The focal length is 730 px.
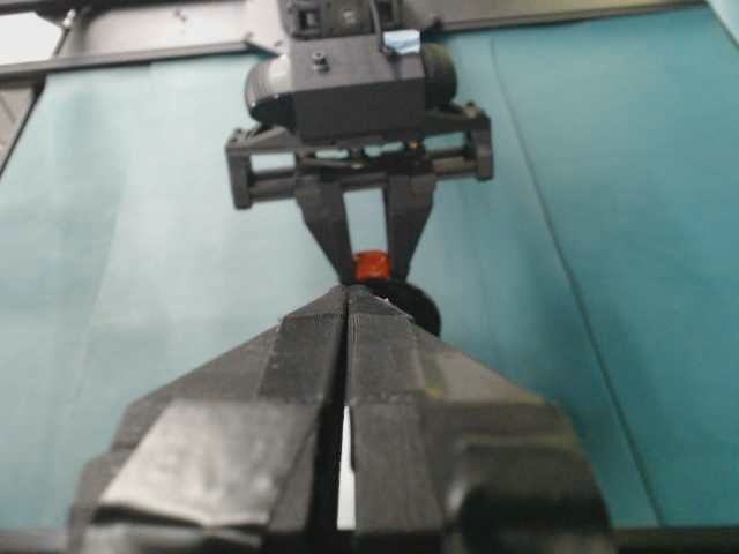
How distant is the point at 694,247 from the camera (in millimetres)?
527

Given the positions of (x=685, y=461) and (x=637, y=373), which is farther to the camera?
(x=637, y=373)

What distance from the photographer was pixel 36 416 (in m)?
0.452

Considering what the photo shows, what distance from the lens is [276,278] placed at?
52.8cm

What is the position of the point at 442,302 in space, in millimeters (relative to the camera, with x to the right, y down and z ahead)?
(40, -5, 501)

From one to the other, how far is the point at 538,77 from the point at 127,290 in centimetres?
44.1

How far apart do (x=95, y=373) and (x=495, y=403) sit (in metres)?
0.453

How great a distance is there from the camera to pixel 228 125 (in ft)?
2.228

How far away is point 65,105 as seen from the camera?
28.58 inches

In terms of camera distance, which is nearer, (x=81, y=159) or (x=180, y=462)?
(x=180, y=462)

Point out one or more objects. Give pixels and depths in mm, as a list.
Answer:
- holder [418, 307]: 419 mm

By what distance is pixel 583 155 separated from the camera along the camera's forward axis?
61.5cm

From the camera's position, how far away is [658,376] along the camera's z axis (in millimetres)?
446

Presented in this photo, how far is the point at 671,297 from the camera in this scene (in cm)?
49.3

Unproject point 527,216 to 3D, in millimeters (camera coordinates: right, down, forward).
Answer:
(111, -73, 561)

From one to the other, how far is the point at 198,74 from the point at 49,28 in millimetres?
250

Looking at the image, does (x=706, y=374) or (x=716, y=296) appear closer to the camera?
(x=706, y=374)

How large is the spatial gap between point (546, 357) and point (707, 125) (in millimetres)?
319
